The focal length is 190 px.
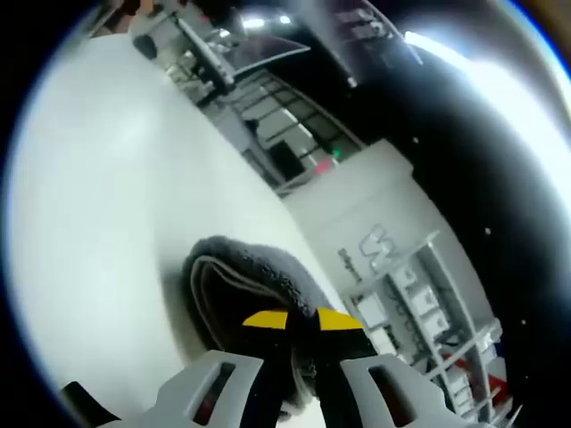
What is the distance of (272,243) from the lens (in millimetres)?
423

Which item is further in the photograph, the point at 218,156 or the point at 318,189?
the point at 318,189

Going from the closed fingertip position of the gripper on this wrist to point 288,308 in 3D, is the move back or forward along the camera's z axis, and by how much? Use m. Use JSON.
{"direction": "back", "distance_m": 0.035}

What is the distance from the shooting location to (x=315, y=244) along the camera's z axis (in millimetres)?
2731

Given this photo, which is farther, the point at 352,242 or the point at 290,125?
the point at 290,125

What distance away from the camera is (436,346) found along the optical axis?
1.55 metres

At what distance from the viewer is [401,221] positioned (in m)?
2.48

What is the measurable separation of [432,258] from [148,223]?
2.39 m

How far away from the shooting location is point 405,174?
8.222 feet

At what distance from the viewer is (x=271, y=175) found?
8.571 ft

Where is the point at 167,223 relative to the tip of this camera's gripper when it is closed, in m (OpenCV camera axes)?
(-0.132, -0.054, 0.016)

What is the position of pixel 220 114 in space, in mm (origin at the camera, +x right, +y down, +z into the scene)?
(-1120, -1553, 2254)

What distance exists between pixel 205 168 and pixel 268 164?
2.23m

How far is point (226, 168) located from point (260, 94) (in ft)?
18.88

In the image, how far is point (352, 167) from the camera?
269.5 cm

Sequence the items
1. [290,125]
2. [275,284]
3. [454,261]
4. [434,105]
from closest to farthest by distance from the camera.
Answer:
[275,284] → [434,105] → [454,261] → [290,125]

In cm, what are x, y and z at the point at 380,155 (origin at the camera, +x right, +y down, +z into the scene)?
(128.2, -103.5, 263.5)

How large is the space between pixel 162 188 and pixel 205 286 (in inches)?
4.67

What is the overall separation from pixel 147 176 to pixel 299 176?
8.698 feet

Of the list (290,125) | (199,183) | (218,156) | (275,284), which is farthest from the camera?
(290,125)

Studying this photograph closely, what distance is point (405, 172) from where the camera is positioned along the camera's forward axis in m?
2.48

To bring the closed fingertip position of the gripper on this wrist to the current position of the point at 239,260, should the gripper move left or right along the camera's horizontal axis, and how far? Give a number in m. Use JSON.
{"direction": "left", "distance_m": 0.045}

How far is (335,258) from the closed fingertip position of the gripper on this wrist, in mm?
2576

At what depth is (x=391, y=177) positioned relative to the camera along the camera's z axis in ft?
8.23

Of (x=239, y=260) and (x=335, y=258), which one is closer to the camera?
(x=239, y=260)

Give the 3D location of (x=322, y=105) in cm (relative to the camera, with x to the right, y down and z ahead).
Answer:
(58.7, -282.1, 395.1)

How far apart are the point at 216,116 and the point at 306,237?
225.0 cm
